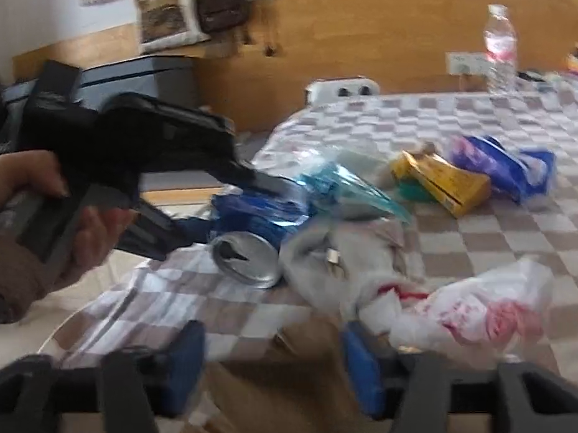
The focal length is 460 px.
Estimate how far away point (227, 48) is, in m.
1.74
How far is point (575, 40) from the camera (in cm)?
144.2
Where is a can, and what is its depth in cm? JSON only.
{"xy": [245, 257], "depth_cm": 33.8}
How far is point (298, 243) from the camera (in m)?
0.33
